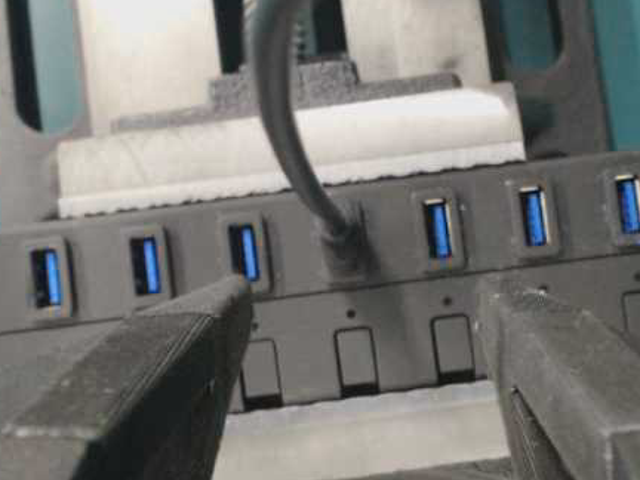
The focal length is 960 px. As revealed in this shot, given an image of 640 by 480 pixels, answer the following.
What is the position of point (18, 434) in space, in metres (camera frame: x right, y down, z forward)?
(-0.028, 0.018, 0.089)

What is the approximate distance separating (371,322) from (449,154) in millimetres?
41

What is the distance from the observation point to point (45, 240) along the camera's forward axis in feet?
0.69

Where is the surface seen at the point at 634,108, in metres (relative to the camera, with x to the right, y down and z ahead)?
(0.088, -0.037, 0.265)

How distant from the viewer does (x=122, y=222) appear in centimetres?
21.2

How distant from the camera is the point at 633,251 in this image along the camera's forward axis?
0.21 metres

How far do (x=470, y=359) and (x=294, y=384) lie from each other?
0.126 feet

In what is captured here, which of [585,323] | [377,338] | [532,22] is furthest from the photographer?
[532,22]

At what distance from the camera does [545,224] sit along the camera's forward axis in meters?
0.21

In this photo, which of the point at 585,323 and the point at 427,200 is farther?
the point at 427,200

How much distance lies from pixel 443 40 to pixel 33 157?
0.11m

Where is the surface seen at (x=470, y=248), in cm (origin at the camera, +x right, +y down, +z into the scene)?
(3.3, 0.2, 20.8)

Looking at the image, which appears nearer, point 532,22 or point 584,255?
point 584,255

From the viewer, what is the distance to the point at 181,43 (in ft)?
0.78

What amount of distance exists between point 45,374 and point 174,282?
0.10 meters

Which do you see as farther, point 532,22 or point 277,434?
point 532,22

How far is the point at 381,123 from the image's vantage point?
21.4 centimetres

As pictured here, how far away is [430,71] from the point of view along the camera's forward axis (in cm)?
23.5

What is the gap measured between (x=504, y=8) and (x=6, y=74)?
0.14 metres

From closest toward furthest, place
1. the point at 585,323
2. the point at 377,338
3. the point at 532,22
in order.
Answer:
1. the point at 585,323
2. the point at 377,338
3. the point at 532,22

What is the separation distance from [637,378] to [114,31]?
0.17 metres

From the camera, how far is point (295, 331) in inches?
8.18

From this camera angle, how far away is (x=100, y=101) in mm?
238
